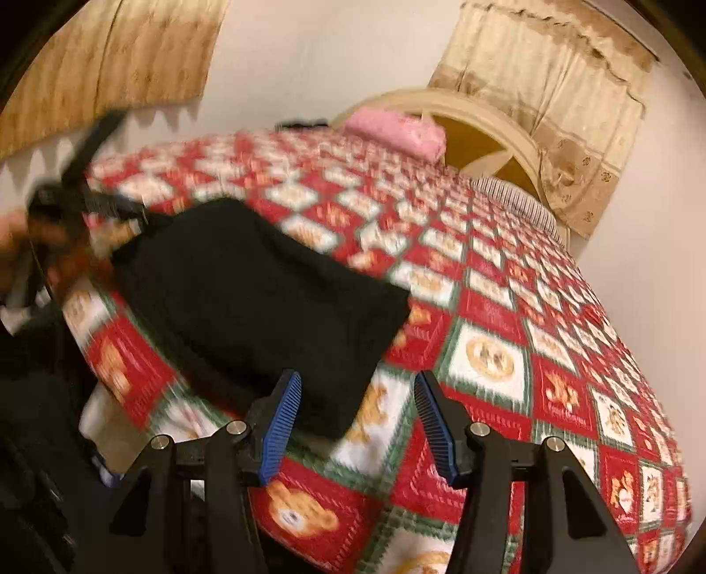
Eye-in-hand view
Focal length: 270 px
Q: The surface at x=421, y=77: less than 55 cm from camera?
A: No
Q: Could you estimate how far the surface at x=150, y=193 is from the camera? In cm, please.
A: 34.0 cm
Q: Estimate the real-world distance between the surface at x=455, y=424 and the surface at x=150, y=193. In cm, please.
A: 51.9 cm
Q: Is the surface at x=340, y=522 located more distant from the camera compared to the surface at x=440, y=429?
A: Yes
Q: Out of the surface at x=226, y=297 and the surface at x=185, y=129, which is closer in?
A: The surface at x=226, y=297
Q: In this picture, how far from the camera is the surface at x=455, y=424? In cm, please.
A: 7.8 cm
